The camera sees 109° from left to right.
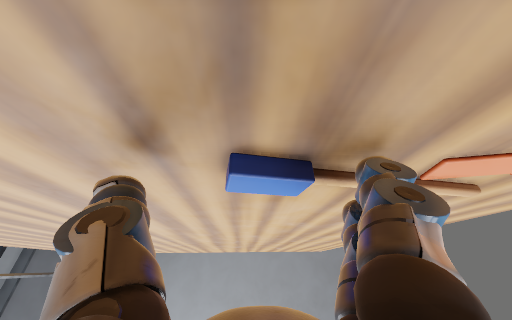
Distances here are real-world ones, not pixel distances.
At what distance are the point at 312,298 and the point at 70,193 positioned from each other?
3.24 metres

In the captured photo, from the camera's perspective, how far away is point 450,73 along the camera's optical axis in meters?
0.07

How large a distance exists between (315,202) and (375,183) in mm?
139

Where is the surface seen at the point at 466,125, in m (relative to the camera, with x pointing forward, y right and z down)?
(0.095, 0.108, -0.018)

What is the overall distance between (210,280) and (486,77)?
323.2 cm

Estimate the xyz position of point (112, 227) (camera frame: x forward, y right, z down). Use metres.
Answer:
(0.065, -0.050, 0.024)

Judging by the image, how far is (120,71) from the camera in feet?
0.22

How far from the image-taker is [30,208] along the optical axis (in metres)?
0.22

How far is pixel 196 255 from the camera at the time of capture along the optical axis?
111.19 inches

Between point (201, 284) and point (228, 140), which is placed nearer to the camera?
point (228, 140)

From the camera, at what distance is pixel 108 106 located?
0.08 meters

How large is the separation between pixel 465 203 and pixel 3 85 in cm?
38.1

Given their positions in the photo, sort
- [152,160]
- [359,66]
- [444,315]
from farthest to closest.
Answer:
[152,160]
[359,66]
[444,315]

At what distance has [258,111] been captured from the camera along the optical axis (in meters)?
0.09

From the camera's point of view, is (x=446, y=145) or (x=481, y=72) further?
(x=446, y=145)

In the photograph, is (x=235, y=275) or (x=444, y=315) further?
(x=235, y=275)

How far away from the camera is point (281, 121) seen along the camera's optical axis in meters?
0.09

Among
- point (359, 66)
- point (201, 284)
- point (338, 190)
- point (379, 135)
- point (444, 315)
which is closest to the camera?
point (444, 315)

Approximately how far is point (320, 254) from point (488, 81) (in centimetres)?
331.4

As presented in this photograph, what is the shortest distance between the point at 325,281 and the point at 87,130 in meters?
3.35

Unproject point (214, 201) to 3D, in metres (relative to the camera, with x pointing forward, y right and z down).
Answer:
(0.200, -0.045, 0.045)

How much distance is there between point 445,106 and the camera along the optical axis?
0.08 m

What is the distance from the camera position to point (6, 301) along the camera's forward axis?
170.2 cm
